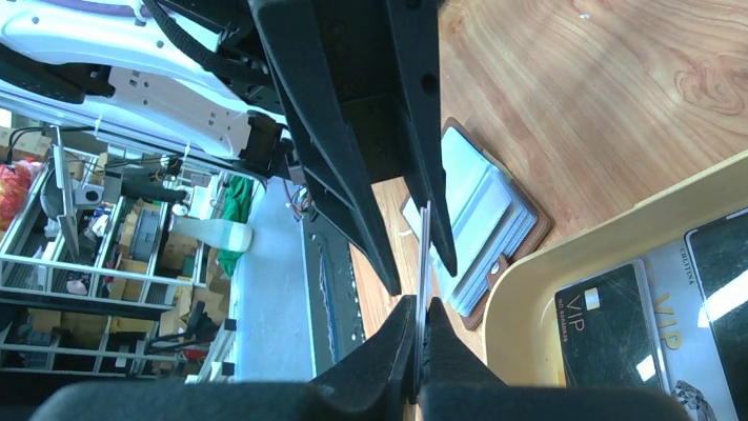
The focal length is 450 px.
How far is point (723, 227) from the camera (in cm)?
19.7
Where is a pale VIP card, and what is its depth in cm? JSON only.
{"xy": [699, 388], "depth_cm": 19.3}
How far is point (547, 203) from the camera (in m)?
0.303
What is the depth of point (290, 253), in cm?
76.5
